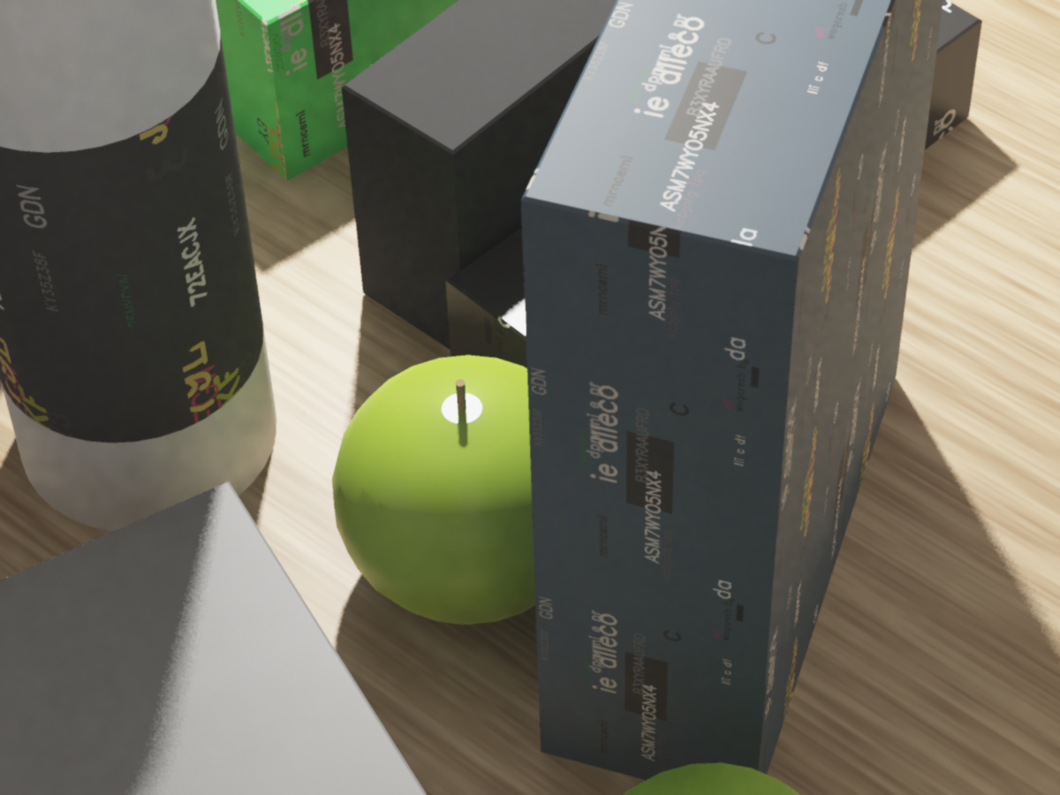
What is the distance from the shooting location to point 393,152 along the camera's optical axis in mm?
746

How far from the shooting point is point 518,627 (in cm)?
72.4

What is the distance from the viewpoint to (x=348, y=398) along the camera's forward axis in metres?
0.781

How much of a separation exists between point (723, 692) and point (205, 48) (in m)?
0.205

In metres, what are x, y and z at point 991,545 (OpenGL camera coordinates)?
(0.131, -0.042, -0.739)

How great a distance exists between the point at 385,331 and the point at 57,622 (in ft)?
0.574

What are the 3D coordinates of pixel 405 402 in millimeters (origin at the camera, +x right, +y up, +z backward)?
(-33, -1, -692)

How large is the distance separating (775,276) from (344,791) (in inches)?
7.02

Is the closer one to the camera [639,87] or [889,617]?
[639,87]

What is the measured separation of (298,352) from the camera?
794mm

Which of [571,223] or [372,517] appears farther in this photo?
[372,517]

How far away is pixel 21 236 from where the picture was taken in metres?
0.661

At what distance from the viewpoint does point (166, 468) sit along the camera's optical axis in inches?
28.76

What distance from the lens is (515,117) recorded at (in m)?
0.740

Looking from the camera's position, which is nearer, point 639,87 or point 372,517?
point 639,87

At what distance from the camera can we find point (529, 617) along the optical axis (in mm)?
726

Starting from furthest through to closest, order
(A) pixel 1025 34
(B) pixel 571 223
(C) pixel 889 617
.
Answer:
(A) pixel 1025 34, (C) pixel 889 617, (B) pixel 571 223

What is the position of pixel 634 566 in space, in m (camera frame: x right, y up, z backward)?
(0.025, -0.040, -0.621)

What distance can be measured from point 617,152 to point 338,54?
0.290 metres

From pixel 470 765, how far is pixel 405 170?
0.172 m

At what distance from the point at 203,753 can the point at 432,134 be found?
0.634 feet

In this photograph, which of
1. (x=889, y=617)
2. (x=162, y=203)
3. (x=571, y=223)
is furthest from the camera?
(x=889, y=617)

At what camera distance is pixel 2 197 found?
65.3 cm
